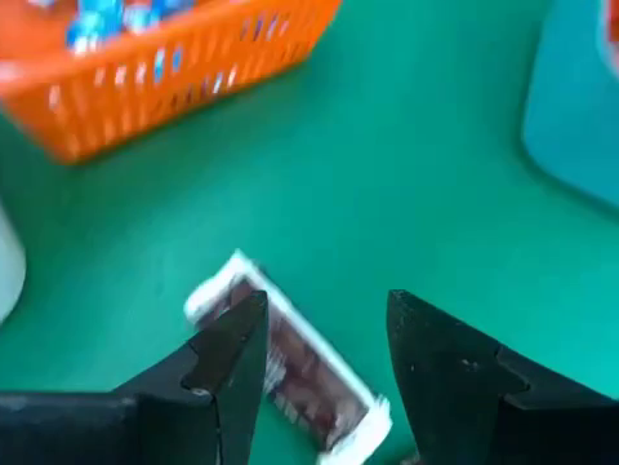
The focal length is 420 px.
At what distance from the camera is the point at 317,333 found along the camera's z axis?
0.156 metres

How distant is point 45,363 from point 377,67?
200 millimetres

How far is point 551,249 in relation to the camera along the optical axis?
20.1 cm

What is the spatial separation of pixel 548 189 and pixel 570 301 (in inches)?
2.26

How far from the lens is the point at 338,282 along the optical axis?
0.546 feet

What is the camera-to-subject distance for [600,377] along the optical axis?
7.05 inches

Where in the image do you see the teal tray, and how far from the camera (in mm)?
(593,144), 187 mm

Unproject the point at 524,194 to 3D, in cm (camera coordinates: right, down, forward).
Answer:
(10.3, -1.8, 21.1)

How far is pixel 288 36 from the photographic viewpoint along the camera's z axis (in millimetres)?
175

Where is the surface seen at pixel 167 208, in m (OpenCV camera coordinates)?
(-0.056, -0.009, 0.161)

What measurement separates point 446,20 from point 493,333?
18.5 cm

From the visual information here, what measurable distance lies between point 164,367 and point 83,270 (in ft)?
0.324

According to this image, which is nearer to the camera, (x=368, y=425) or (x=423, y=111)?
(x=368, y=425)

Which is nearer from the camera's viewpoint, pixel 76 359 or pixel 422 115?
pixel 76 359

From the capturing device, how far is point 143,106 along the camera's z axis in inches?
5.90

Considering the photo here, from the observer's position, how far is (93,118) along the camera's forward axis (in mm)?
136

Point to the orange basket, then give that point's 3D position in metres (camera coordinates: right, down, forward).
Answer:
[130, 65], at (-0.055, -0.051, 0.123)

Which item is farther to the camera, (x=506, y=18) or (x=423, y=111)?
(x=506, y=18)

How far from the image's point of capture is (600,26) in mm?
172
